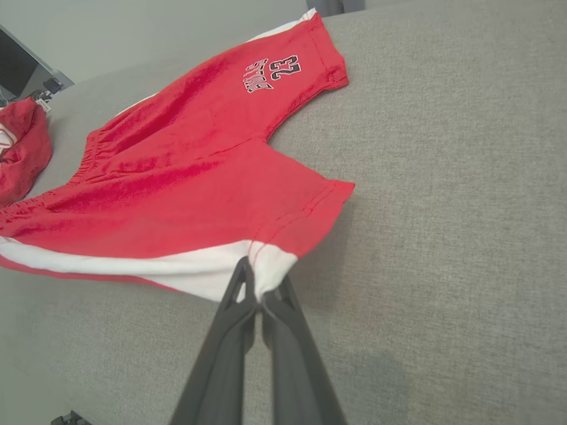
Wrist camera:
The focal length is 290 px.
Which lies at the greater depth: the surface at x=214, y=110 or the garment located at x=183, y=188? the surface at x=214, y=110
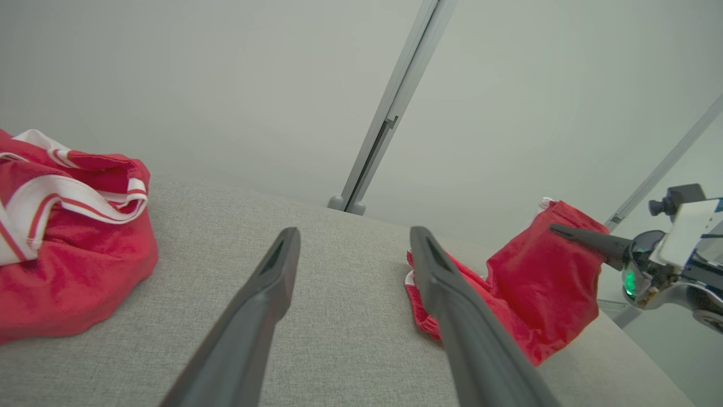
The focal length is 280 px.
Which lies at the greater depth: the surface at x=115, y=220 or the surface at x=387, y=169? the surface at x=387, y=169
